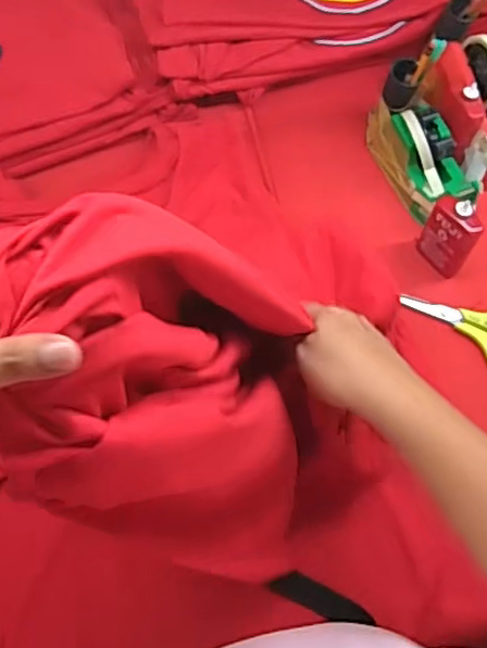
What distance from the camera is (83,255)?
0.353m

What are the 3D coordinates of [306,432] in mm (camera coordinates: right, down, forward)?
(55, 94, 615)

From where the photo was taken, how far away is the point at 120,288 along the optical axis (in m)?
0.360

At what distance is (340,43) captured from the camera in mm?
869

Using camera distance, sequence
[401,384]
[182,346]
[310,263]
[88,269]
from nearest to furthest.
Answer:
[88,269] → [182,346] → [401,384] → [310,263]

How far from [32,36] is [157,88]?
170 mm

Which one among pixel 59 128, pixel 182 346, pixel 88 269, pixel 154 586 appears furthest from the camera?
pixel 59 128

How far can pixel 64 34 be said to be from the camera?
2.615 feet

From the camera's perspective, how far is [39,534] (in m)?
0.636

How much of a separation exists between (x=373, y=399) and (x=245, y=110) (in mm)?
532

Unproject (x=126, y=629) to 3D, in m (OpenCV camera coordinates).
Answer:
(-0.102, 0.263, 0.618)

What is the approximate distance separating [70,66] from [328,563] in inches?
24.71

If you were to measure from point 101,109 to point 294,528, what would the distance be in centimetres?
52.6

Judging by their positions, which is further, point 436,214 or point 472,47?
point 472,47

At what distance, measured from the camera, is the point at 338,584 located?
0.660 m

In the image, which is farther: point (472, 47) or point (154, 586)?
point (472, 47)

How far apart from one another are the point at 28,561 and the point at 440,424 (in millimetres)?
396

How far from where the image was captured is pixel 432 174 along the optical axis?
0.794 m

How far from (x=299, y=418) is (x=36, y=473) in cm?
27.7

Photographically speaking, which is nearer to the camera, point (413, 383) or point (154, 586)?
point (413, 383)

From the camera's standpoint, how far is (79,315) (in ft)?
1.134

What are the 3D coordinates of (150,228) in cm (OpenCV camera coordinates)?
(-5.2, -5.3, 37.1)

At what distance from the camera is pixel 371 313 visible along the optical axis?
0.642m
